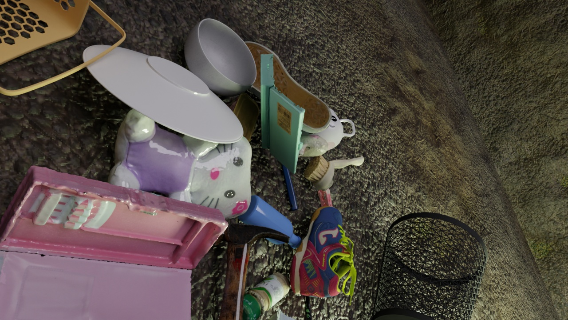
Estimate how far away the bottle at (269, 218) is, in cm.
67.4
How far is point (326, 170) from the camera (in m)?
0.88
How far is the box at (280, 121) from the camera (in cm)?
68.5
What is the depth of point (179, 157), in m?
0.51
